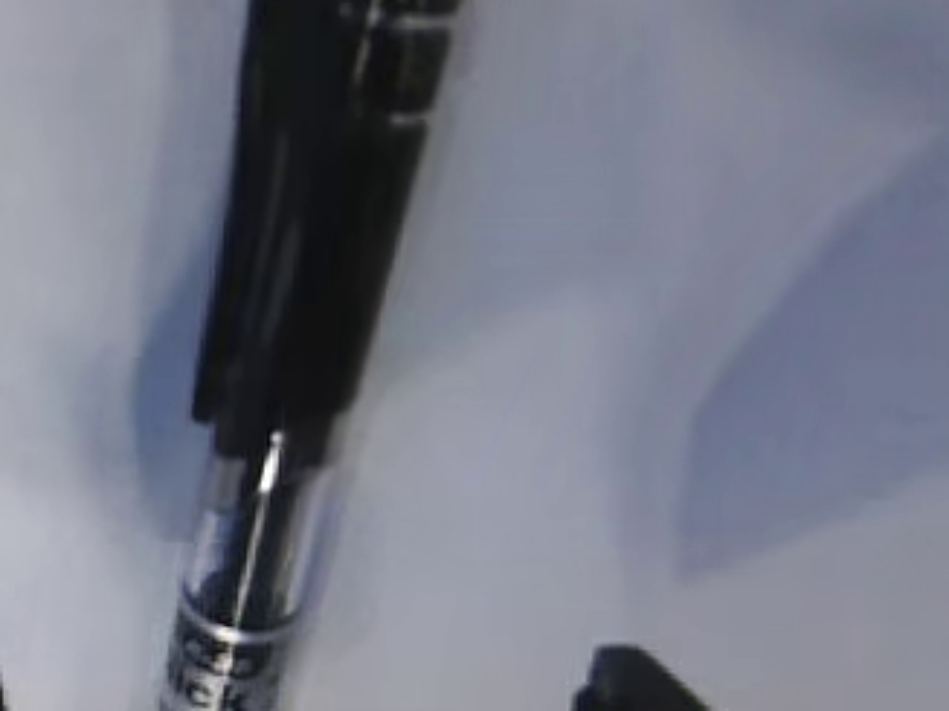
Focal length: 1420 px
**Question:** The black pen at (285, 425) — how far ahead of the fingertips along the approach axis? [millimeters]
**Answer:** 11 mm

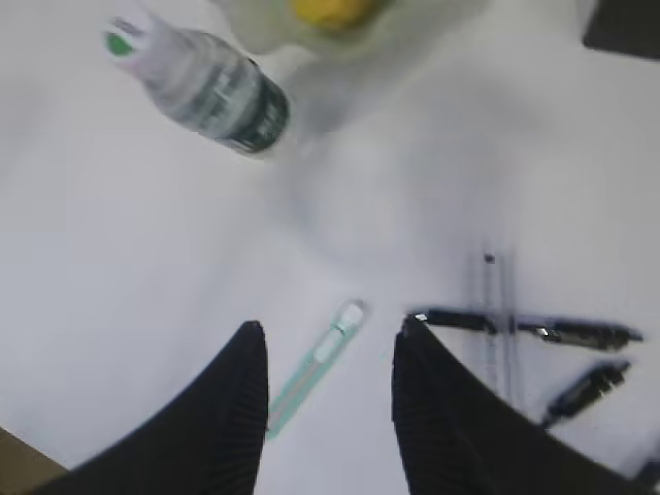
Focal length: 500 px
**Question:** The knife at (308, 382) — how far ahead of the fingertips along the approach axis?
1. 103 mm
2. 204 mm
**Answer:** 2

